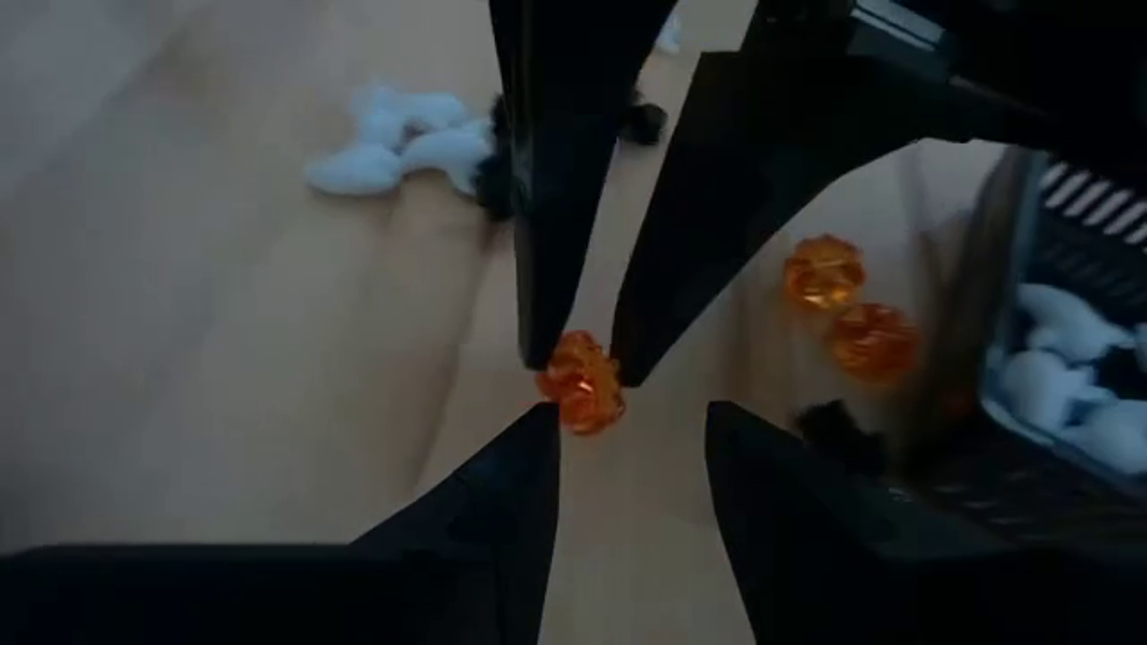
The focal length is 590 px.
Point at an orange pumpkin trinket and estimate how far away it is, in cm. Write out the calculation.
Pixel: (827, 275)
Opposite edges: (785, 272), (864, 272)
Apparent size = 864 - 785 = 79 px
Real size ≈ 2.2 cm
Depth = focal length * real size / apparent size = 590 * 2.2 / 79 = 16.4 cm
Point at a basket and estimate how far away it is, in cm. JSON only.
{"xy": [1058, 233], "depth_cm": 21.0}
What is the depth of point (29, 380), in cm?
14.0
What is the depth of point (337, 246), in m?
0.172
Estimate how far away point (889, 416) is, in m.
0.165
